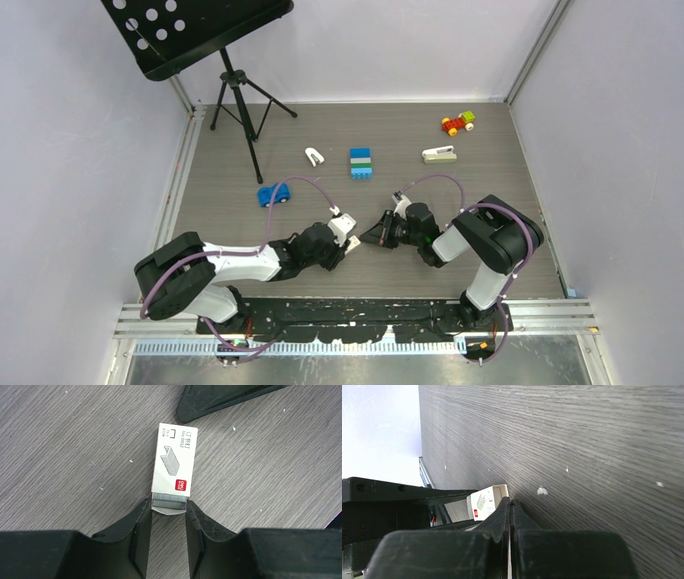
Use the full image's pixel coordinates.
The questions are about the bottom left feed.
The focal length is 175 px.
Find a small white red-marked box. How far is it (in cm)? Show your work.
Position in the image: (174, 460)
Edge pixels: (168, 514), (178, 425)
Apparent size = sqrt((178 - 168)^2 + (514 - 425)^2) = 90 px
True size: about 7.0 cm
Distance from the camera = focal length * true size / apparent size = 175 * 7.0 / 90 = 13.6 cm
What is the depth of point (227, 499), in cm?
15.7
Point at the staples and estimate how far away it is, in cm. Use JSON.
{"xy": [169, 502], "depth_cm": 13.6}
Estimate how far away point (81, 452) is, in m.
0.147
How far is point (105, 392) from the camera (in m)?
0.147
